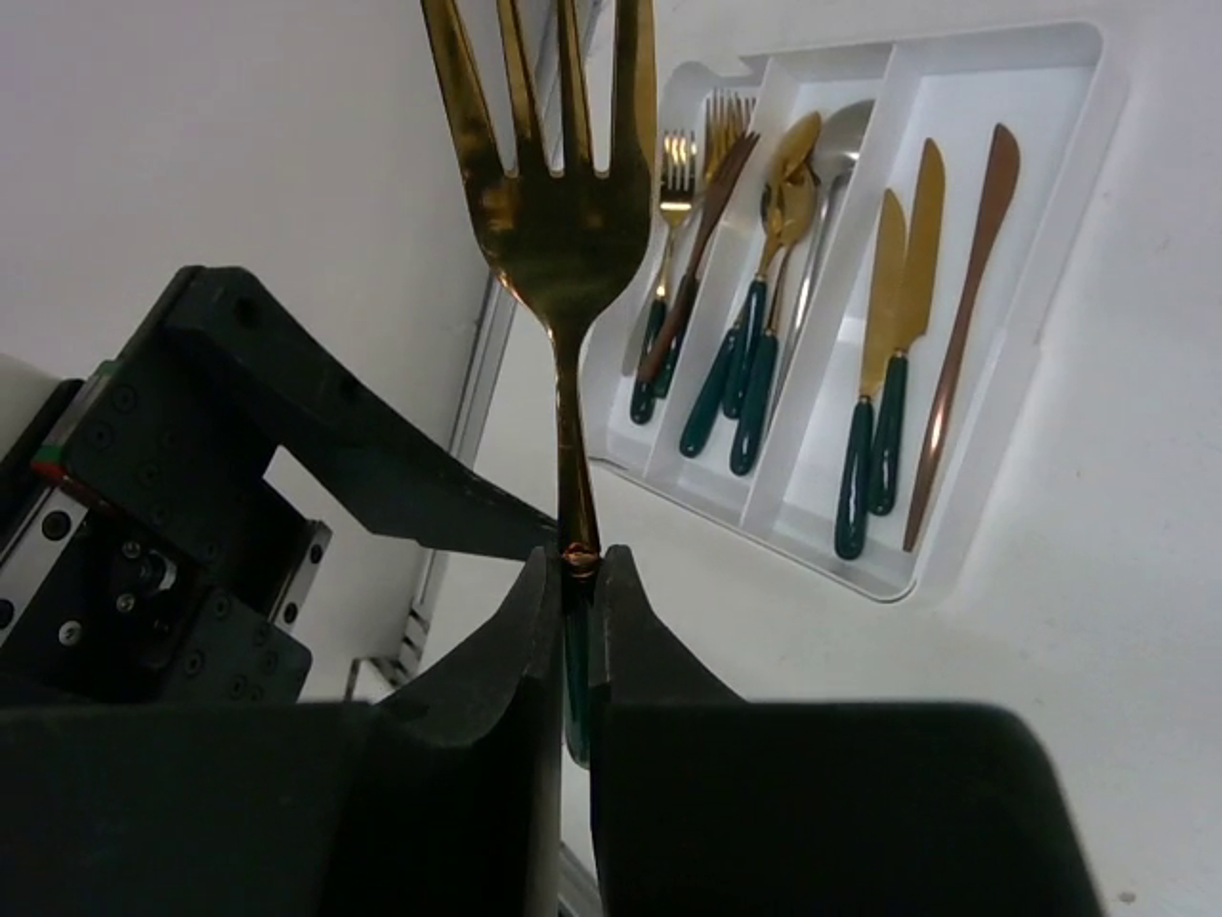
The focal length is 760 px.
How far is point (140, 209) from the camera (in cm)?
56.3
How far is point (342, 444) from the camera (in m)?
0.198
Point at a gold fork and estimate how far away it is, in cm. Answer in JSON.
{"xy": [562, 237], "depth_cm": 10.6}
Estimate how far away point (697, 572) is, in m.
0.478
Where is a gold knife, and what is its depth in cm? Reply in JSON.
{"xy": [930, 182], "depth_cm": 38.5}
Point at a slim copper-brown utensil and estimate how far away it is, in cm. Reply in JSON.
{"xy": [1003, 157], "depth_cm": 35.9}
